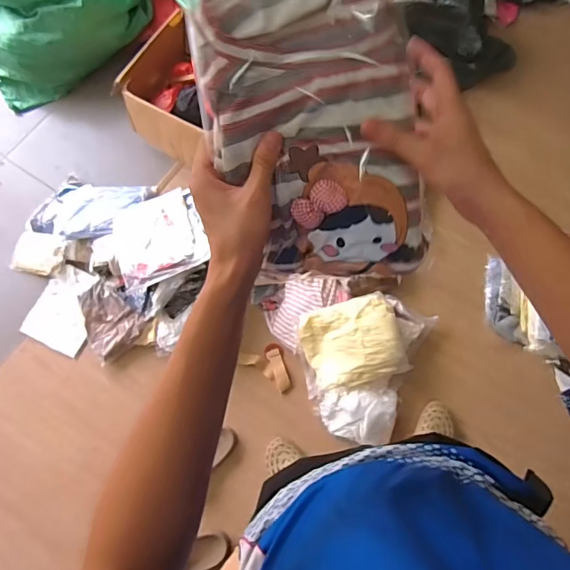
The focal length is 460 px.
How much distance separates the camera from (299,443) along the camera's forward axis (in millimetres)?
1468

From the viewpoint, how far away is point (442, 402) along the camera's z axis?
1423 mm

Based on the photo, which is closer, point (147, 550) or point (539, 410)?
point (147, 550)

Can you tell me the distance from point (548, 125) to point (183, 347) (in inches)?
70.43

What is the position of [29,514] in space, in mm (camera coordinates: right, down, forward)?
(-788, 695, 1604)

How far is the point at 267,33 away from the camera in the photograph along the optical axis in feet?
1.100

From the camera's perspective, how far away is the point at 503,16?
67.10 inches

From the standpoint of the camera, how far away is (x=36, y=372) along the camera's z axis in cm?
159.3

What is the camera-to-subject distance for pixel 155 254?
144.1cm

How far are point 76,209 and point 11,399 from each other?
64.0 centimetres

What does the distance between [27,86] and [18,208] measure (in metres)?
0.487

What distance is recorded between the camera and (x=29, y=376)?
1590mm

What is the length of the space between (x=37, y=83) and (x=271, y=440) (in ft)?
5.113

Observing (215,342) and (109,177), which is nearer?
(215,342)

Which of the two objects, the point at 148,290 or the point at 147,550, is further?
the point at 148,290

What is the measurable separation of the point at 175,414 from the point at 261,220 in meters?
0.170

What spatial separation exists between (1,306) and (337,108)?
1641 millimetres

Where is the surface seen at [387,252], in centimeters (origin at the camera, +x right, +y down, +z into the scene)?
(10.1, -3.3, 43.8)

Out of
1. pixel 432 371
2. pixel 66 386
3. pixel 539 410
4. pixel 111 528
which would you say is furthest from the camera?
pixel 66 386

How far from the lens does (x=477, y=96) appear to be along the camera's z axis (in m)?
1.585

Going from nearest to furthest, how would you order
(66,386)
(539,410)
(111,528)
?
(111,528) → (539,410) → (66,386)

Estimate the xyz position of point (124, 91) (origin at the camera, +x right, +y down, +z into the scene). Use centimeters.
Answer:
(-52.2, -63.3, 144.5)

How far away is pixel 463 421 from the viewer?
139.4 centimetres
